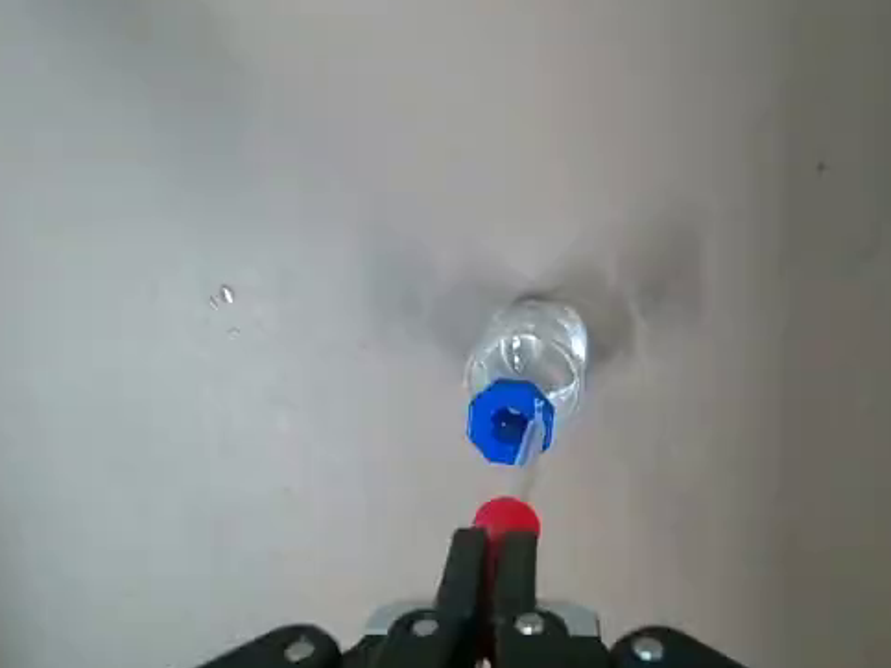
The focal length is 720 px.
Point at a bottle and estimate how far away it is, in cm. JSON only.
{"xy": [524, 369], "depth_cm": 30.3}
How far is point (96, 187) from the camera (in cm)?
39.2
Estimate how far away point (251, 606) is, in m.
0.455
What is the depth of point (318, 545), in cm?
43.6
